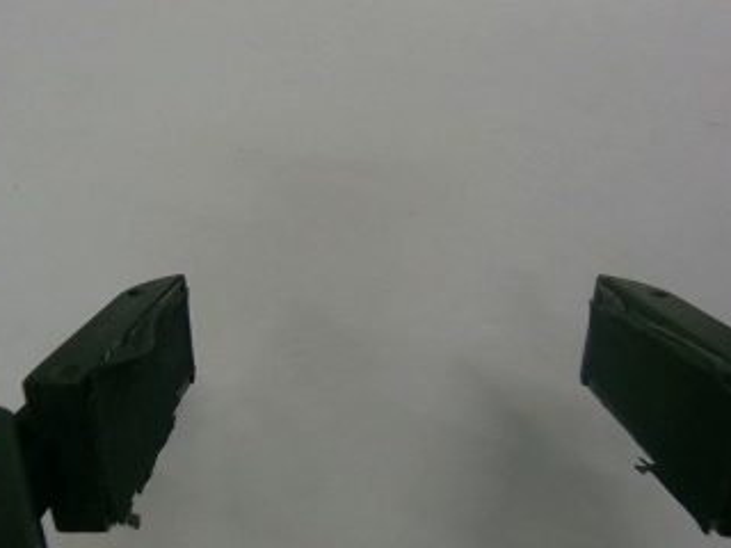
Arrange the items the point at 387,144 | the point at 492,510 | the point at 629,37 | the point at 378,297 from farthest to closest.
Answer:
the point at 629,37 → the point at 387,144 → the point at 378,297 → the point at 492,510

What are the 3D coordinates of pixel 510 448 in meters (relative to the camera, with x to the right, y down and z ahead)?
(0.033, 0.040, 0.114)

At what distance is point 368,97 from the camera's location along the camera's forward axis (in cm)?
16.7

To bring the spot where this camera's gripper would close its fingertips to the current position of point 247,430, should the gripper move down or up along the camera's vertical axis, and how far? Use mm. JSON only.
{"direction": "down", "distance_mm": 29}

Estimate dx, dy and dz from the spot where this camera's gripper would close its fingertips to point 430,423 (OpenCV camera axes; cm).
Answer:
(1.1, 2.8, 0.2)

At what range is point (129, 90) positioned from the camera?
16.1 centimetres

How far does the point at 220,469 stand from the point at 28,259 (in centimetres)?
7.7

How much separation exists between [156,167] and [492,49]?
12.7cm

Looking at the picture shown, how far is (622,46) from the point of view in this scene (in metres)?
0.19

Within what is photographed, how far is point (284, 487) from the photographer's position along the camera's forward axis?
0.345 feet

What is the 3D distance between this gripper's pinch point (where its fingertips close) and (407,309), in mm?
18

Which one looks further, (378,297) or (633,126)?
(633,126)

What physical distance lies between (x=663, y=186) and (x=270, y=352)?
130 mm

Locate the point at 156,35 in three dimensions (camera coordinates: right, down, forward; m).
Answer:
(-0.076, -0.086, 0.175)

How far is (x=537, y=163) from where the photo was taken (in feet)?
0.52

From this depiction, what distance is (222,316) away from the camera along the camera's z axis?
0.12 m

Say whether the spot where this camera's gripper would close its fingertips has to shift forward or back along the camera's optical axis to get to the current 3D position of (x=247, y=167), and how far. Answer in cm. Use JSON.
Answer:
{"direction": "forward", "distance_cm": 3.5}

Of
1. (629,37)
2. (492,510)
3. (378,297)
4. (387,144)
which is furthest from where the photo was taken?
(629,37)

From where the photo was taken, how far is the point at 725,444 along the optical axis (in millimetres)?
63

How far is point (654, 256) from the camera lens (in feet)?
0.47

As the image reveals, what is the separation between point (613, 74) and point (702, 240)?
7.3cm

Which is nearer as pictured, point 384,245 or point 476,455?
point 476,455

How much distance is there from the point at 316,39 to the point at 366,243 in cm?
9.0

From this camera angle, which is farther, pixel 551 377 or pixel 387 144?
pixel 387 144

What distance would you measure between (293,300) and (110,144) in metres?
0.08

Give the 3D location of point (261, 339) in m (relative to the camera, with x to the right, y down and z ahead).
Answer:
(-0.026, 0.016, 0.121)

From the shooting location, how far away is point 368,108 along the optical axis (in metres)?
0.17
